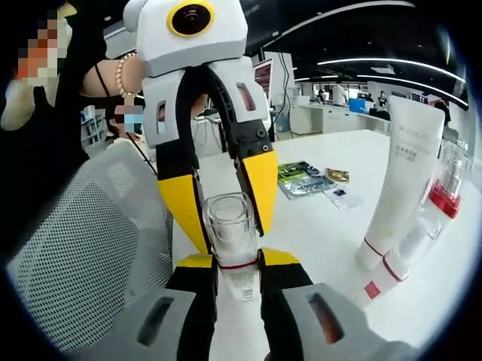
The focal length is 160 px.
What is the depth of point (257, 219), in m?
0.093
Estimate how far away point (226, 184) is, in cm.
37.1
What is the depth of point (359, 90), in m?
3.517
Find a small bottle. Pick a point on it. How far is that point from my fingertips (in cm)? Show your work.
Where the fingertips would meet: pixel (252, 245), depth ≈ 12.8 cm
Small bottle: pixel (228, 217), depth ≈ 8.4 cm
Ahead = object depth - fingertip depth = 8.4 - 12.8 = -4.4 cm
Right of the fingertips ≈ -1.7 cm
Down from the fingertips ≈ -3.5 cm
Straight-line distance = √(ahead² + right² + down²) = √((-4.4)² + (-1.7)² + (-3.5)²) = 5.9 cm
